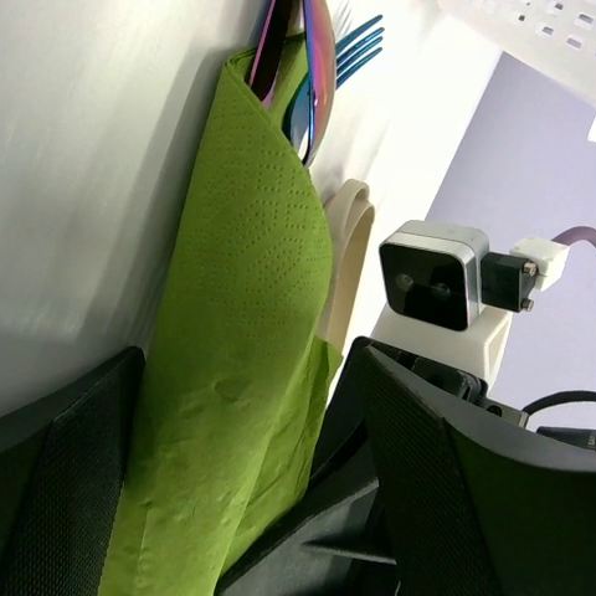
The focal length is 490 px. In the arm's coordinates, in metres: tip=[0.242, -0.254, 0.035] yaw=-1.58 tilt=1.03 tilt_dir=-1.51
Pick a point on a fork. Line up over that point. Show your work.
Fork: at (359, 49)
Going straight down, the gripper lands at: (169, 322)
Gap right in the image ≈ 0.131 m
Gap up in the image ≈ 0.046 m
Image right, in the arm's axes = (cos(yaw), sin(yaw)) = (cos(-1.58), sin(-1.58)) = (-0.009, -1.000)
Image up, in the arm's axes = (-sin(yaw), cos(yaw)) = (1.000, -0.009)
Move = gap right × image right + gap up × image up = 0.131 × (-0.009, -1.000) + 0.046 × (1.000, -0.009) = (0.045, -0.131) m
New position = tip + move = (0.242, -0.254) + (0.045, -0.131) = (0.287, -0.385) m
Distance to move = √(0.045² + (-0.131)²) = 0.139 m
Lined up to begin with (within 0.02 m)? 0.139 ≥ 0.02, so no
